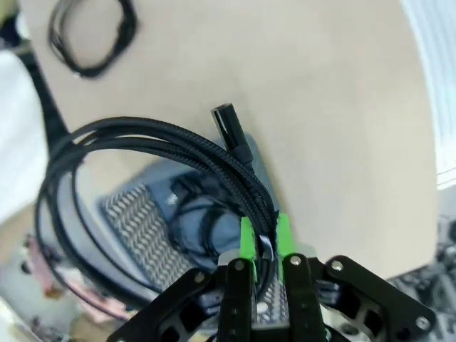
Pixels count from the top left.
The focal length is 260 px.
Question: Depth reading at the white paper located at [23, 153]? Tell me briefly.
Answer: The white paper located at [23, 153] sits 0.385 m from the camera.

